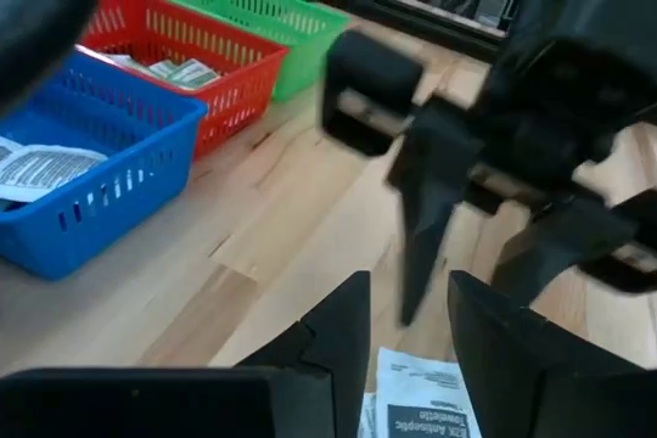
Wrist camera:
(1) Within the frame, could more equal-width items be lined up side by side to the left of the blue bin at pixel (96, 110) than to its right?
Solution: No.
(2) If this photo were flipped vertically, which side would the blue bin at pixel (96, 110) be on, left or right?
Solution: Left.
